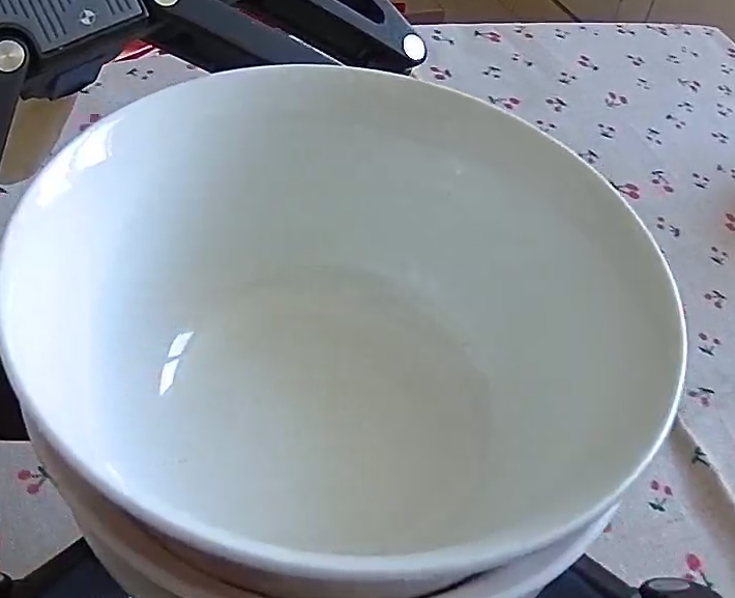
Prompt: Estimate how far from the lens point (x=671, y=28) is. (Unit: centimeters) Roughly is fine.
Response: 54cm

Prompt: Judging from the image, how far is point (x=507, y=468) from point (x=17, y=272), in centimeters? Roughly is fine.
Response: 8cm

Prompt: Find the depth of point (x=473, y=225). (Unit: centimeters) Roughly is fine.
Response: 15cm

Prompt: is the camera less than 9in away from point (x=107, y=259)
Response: yep

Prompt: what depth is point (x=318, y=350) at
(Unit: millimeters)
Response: 146mm

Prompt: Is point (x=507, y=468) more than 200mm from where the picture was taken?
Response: nope

